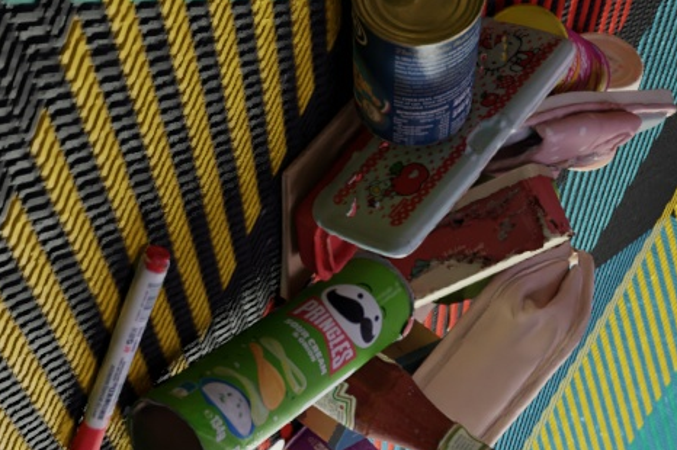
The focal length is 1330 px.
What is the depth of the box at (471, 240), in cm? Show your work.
Opposite edges: (401, 274), (558, 197)
Actual size ≈ 13.2 cm
Size in the image = √((558 - 401)² + (274 - 197)²) = 175 px
Distance = focal length · actual size / size in the image = 1330 · 13.2 / 175 = 100.3 cm
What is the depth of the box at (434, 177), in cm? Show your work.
Opposite edges: (316, 279), (562, 35)
Actual size ≈ 22.8 cm
Size in the image = √((562 - 316)² + (279 - 35)²) = 346 px
Distance = focal length · actual size / size in the image = 1330 · 22.8 / 346 = 87.6 cm
